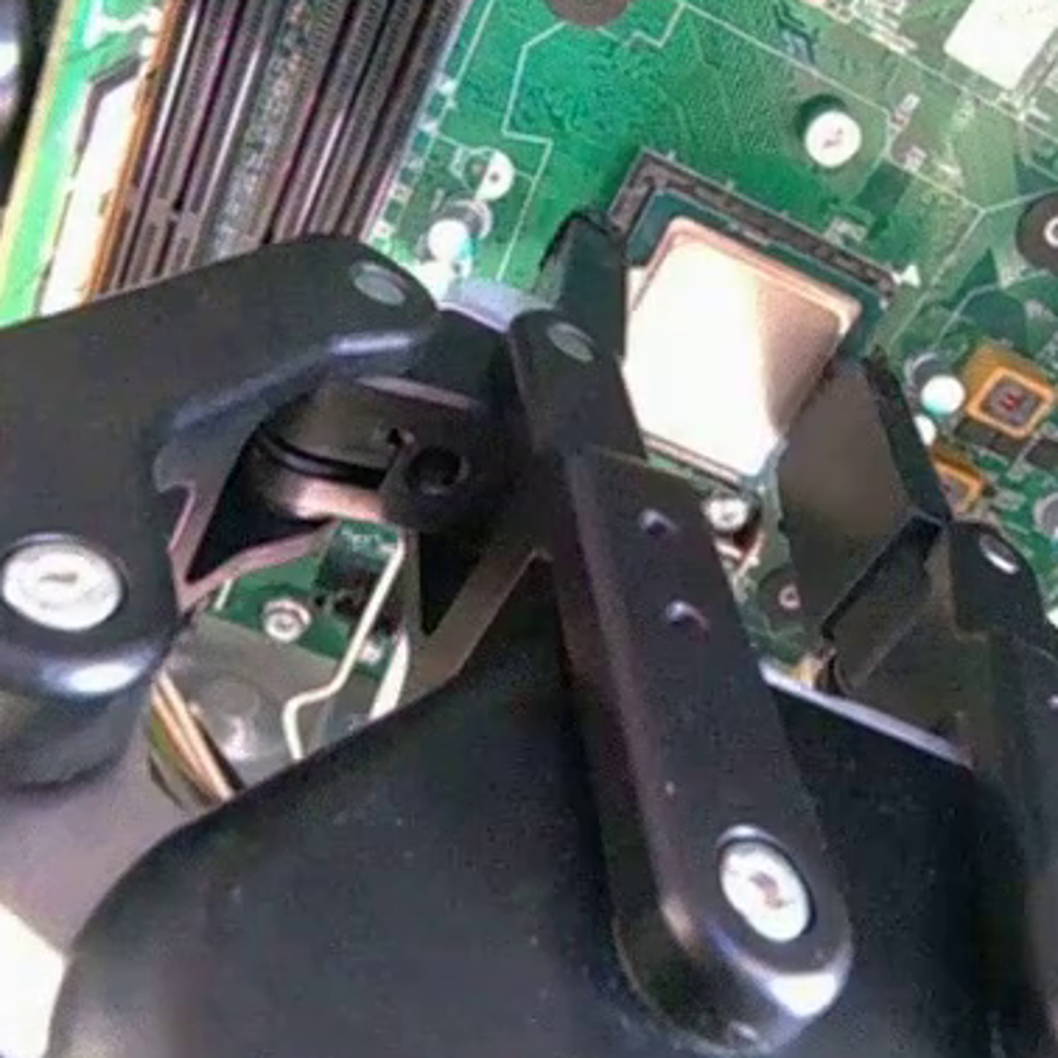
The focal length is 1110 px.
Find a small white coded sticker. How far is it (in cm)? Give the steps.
Pixel: (1020, 9)
Endpoints: (973, 4), (1044, 48)
Apparent size = sqrt((1044 - 973)^2 + (48 - 4)^2) = 84 px
Actual size ≈ 1.1 cm
Depth = focal length * actual size / apparent size = 1110 * 1.1 / 84 = 14.5 cm
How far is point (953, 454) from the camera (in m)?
0.171
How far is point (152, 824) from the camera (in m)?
0.064
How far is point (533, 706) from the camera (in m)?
0.075
